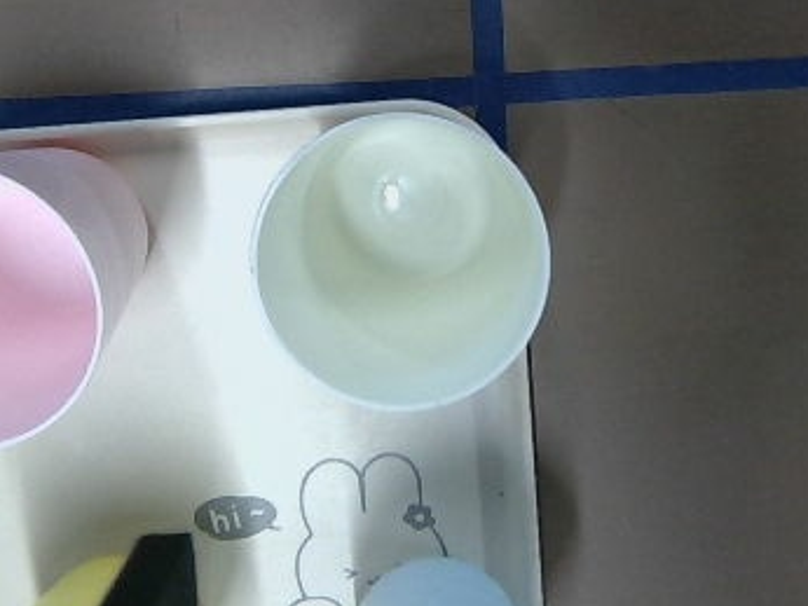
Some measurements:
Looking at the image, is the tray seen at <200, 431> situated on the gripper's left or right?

Left.

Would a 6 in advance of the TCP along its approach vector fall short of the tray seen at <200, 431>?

Yes.

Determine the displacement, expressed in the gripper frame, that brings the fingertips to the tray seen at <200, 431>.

3.9 in to the left, then 2.2 in down, then 8.0 in forward.

